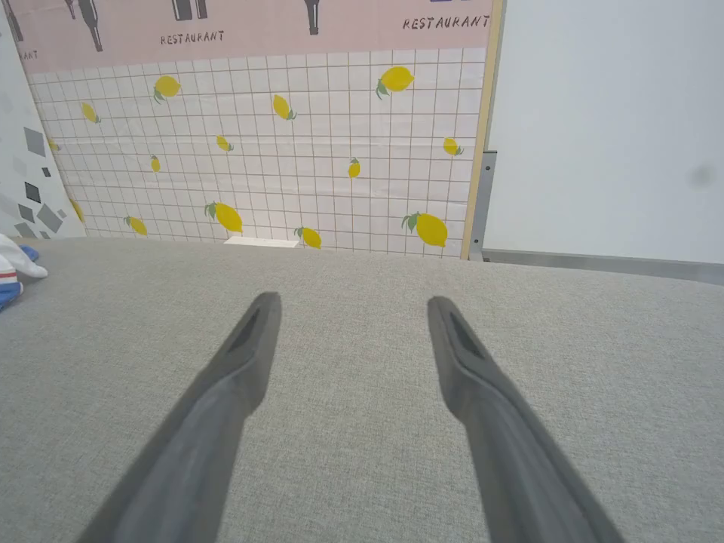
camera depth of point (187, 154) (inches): 39.6
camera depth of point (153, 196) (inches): 43.0
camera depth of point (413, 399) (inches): 10.7
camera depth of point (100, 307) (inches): 14.8
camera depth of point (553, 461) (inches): 2.4
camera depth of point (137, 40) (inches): 34.6
